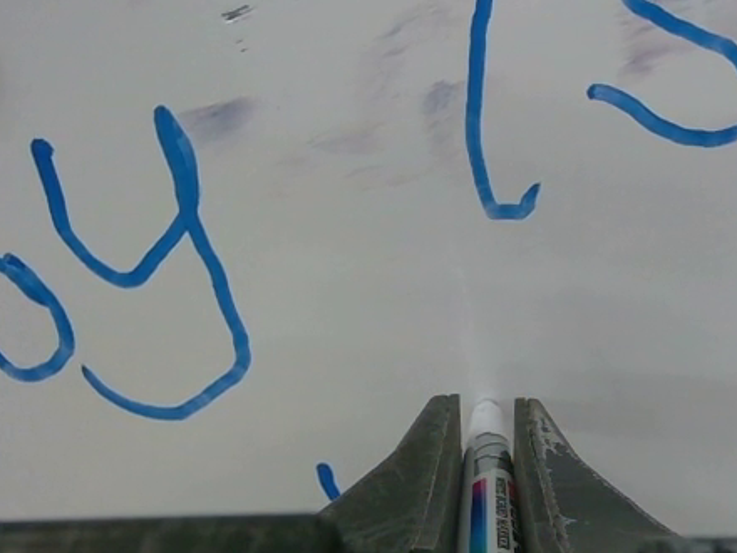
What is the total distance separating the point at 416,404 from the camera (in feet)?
0.606

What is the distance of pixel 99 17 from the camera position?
0.156m

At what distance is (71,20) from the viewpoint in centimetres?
15.7

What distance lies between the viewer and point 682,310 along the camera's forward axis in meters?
0.170

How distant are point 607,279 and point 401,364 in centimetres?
5.4

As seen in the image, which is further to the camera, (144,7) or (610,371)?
(610,371)

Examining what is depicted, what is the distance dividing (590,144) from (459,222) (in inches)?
1.34

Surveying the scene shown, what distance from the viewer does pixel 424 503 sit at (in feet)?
0.292

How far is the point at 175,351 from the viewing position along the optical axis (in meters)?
0.183

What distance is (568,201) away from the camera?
0.532 ft

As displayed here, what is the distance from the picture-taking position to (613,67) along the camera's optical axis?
0.493 ft

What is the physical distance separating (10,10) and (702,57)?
14.0cm

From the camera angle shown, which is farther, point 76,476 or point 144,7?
point 76,476

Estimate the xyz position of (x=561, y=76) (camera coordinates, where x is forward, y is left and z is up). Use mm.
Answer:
(152, -41, 43)

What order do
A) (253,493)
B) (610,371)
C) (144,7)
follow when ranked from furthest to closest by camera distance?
1. (253,493)
2. (610,371)
3. (144,7)

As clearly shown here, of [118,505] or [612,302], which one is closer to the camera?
[612,302]

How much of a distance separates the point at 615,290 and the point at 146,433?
4.78 inches

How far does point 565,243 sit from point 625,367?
0.038 meters

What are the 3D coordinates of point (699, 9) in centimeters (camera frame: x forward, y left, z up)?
(14.4, -6.9, 5.6)

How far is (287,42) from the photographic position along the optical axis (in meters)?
0.155

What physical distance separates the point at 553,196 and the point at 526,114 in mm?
20

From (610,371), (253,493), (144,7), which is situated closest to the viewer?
(144,7)

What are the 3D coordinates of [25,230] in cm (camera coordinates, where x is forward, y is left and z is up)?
(17.4, 7.3, 1.0)
